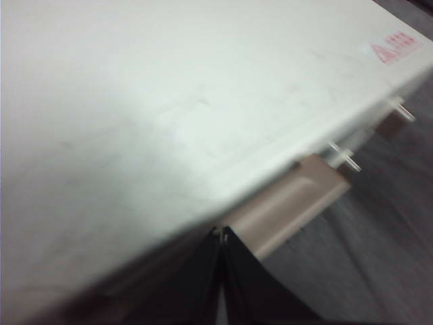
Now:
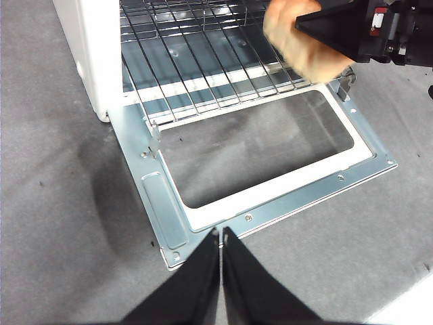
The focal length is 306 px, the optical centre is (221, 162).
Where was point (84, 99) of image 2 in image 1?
out of view
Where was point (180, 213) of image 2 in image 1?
out of view
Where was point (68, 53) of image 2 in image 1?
out of view
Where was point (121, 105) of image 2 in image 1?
out of view
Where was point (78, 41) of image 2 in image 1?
out of view
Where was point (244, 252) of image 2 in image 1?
on the gripper
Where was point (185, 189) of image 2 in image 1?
out of view
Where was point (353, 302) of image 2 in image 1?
out of view
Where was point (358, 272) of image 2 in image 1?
out of view
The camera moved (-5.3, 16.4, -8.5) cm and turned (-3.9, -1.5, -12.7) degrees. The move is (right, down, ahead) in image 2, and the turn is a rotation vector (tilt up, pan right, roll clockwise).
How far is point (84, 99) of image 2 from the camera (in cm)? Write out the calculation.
In image 1: out of view, so can't triangulate
Depth by eye ≈ 34.7 cm
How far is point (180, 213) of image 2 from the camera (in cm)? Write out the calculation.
In image 1: out of view, so can't triangulate
Depth by eye ≈ 27.2 cm
